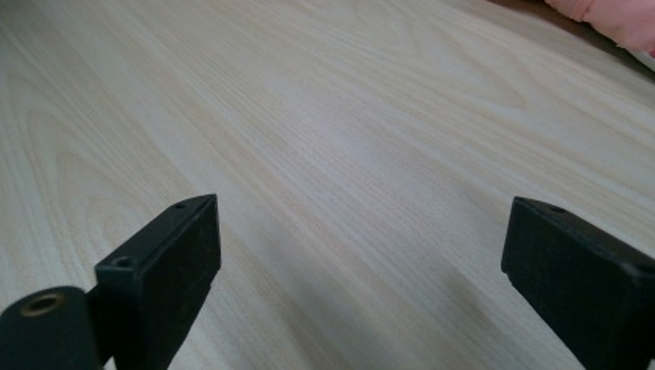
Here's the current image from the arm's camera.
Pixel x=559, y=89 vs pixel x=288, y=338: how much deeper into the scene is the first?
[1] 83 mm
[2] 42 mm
[2]
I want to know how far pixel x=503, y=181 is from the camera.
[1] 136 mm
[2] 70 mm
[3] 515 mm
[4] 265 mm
[1]
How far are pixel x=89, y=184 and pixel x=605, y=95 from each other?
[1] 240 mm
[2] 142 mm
[1]
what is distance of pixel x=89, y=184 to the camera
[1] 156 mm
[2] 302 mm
[1]
